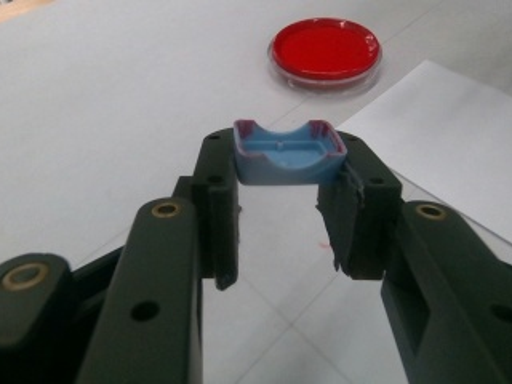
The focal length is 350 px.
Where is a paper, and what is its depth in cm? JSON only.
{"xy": [492, 154], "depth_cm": 19.5}
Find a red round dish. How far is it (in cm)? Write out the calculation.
Position in the image: (325, 50)
Opposite edges: (271, 49), (380, 49)
Span in pixels = 380 - 271 = 109 px
Actual span ≈ 7.5 cm
Distance from the camera = focal length · actual span / span in pixels = 350 · 7.5 / 109 = 24.1 cm
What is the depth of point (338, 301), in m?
0.151
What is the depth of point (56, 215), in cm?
18.7
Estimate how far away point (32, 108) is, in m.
0.245
